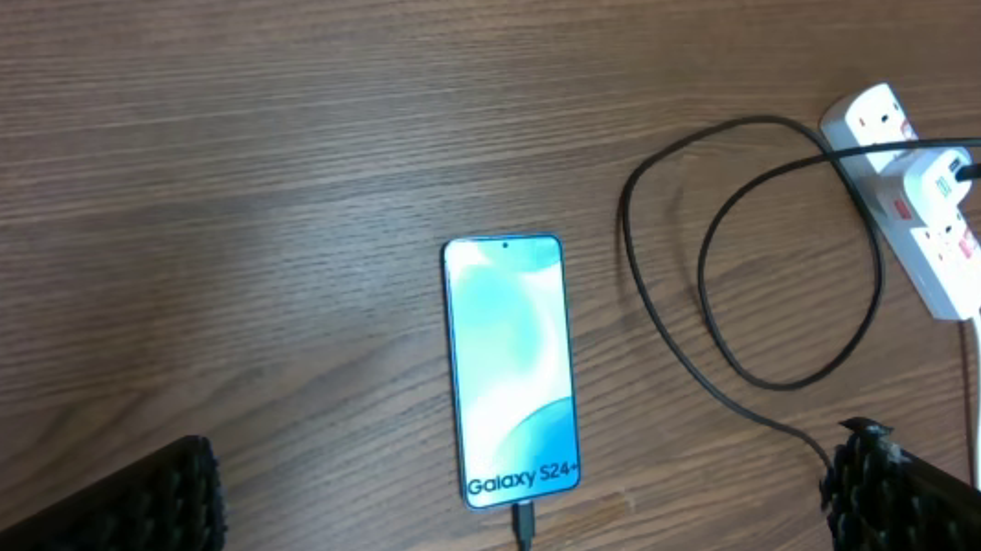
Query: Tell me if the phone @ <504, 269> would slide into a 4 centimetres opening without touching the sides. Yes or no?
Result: No
